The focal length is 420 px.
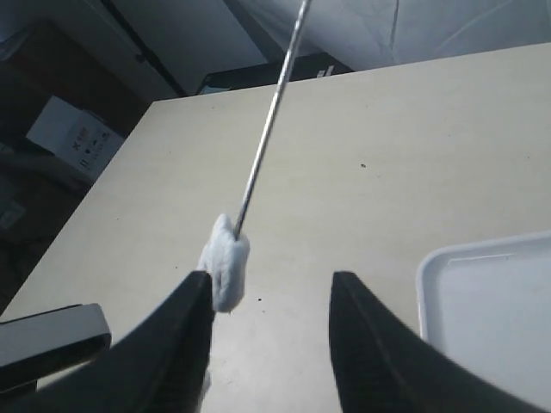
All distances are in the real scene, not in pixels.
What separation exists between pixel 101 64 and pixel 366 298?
208.1cm

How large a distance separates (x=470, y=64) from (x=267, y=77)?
75.7cm

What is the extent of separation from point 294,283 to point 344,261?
0.07 meters

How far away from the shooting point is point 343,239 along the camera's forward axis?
48.8 centimetres

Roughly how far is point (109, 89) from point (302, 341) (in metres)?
1.81

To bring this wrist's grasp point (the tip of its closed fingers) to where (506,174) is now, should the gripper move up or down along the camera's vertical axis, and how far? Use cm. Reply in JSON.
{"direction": "up", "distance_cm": 4.6}

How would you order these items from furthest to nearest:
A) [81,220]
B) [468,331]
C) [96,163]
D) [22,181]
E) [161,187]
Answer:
[22,181] > [96,163] > [81,220] > [161,187] > [468,331]

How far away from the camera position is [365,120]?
23.22 inches

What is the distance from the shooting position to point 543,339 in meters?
0.33

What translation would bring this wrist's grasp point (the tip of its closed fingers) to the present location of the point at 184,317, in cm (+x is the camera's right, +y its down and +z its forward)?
(-1.8, -0.5, -3.1)

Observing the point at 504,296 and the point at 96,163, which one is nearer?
the point at 504,296

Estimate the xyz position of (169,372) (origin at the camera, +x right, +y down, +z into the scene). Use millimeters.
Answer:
(-18, 32, 73)

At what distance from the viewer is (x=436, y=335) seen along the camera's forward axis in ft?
1.21

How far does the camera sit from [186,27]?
4.520 ft

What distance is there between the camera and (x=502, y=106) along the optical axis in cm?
47.9

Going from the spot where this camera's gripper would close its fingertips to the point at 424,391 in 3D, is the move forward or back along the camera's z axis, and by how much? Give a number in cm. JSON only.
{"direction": "back", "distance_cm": 5.5}

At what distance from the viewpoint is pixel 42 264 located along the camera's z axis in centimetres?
86.8

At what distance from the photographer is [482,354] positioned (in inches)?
13.52

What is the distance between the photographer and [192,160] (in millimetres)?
784

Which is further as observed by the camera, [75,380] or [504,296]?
[504,296]

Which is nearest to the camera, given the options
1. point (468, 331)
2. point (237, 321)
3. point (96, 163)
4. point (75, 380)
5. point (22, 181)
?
point (75, 380)

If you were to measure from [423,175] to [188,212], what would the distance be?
0.38 metres

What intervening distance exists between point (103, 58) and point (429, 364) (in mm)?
2083

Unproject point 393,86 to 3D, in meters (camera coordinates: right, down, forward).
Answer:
(0.168, -0.143, 0.599)

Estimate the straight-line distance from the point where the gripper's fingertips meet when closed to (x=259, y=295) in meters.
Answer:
0.40

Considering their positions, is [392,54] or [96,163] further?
[96,163]

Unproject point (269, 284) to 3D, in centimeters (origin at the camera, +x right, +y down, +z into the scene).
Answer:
(-0.5, 11.5, 50.8)
